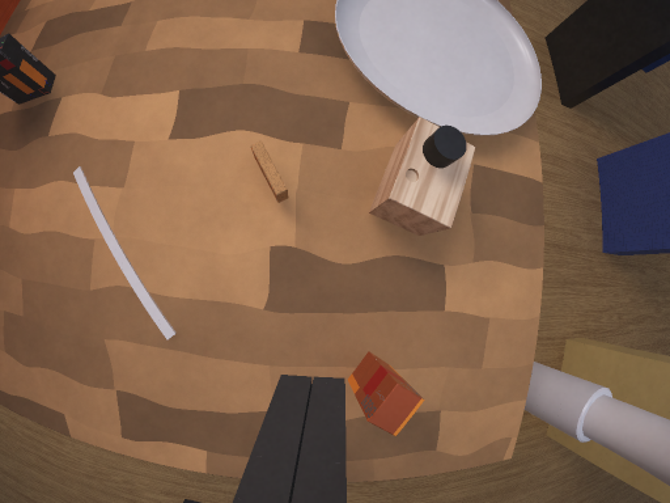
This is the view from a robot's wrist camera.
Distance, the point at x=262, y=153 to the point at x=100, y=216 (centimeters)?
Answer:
18.8 cm
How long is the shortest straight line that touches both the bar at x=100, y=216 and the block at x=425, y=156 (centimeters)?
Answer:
22.2 cm
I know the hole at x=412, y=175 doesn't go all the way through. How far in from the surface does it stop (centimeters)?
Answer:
0.4 cm
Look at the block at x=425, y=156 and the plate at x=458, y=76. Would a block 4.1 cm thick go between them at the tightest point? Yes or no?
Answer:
No
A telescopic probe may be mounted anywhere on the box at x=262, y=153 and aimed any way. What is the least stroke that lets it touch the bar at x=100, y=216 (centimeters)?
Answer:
15.7 cm
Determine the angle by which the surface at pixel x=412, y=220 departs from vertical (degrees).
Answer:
0°
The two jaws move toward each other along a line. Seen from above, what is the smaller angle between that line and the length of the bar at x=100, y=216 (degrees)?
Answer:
51°
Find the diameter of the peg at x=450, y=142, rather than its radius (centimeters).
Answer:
2.8 cm
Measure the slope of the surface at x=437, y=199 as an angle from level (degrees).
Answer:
0°
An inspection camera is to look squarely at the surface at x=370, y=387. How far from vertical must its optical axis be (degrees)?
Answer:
90°
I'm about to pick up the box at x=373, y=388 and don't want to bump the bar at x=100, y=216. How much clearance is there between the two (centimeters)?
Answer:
17.4 cm
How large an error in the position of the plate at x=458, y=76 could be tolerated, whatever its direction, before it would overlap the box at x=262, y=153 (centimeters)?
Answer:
12.3 cm
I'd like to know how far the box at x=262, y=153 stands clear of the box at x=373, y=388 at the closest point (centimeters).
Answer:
16.6 cm
